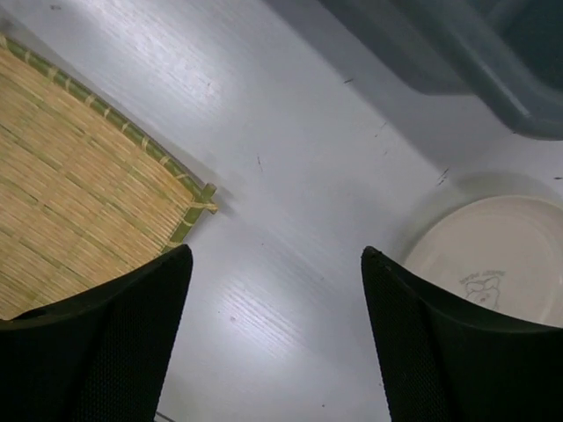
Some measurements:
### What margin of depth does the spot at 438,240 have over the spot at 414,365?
22.1 cm

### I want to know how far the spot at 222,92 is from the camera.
26.7 cm

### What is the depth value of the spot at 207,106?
26.9 cm

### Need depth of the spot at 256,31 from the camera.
26.0 cm

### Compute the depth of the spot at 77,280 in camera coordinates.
28.5 cm

